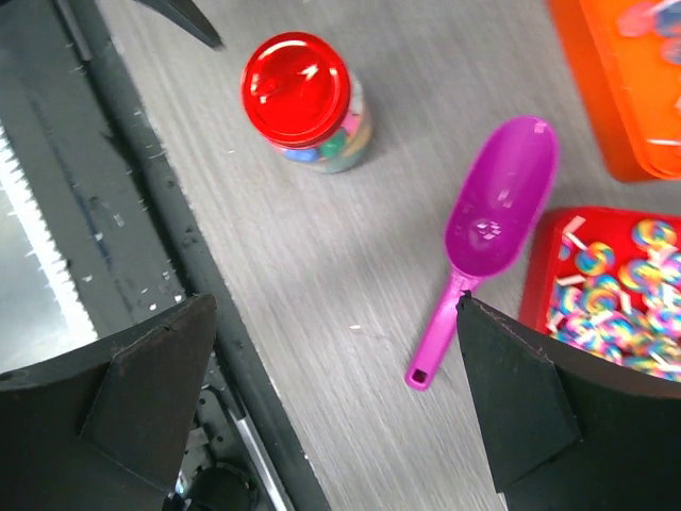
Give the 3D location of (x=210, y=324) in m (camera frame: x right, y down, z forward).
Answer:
(-0.046, 0.024, 0.145)

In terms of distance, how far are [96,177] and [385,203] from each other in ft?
0.911

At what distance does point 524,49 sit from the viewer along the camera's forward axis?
1.084 ft

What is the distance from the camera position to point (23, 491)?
0.064 metres

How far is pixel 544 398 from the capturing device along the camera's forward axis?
0.280 ft

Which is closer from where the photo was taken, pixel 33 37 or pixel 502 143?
pixel 502 143

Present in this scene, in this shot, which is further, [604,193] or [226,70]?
[226,70]

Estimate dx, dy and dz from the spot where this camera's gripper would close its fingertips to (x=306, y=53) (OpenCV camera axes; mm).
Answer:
(-17, -130, 81)

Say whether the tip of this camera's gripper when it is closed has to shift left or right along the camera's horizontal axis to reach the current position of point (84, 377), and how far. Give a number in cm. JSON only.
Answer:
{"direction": "left", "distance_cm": 4.4}

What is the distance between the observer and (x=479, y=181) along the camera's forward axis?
1.036ft

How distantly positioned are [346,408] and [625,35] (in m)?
0.381

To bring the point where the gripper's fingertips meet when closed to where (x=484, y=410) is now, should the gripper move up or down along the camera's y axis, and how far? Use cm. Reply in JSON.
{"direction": "down", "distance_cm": 2.7}

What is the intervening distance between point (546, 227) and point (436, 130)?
4.61 inches

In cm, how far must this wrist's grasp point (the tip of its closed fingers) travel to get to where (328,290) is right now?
22.7

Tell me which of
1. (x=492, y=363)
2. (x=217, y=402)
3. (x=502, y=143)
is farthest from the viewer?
(x=217, y=402)

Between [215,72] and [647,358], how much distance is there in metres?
0.432

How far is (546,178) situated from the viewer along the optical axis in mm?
291

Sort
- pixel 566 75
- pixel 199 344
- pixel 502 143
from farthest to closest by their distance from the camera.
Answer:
pixel 566 75 > pixel 502 143 > pixel 199 344

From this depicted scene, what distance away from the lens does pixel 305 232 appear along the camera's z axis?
373 millimetres

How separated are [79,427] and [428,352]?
0.965ft

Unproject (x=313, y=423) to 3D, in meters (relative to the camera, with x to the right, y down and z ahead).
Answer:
(-0.027, 0.158, 0.392)

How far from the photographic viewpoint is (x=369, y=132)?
1.097ft

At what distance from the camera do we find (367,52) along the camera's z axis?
13.74 inches

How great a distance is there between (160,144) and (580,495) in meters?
0.419

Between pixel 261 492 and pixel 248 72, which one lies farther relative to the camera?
pixel 261 492

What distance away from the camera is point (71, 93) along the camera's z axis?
1.283ft

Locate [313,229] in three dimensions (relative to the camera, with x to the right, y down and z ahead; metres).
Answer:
(-0.026, -0.023, 0.372)
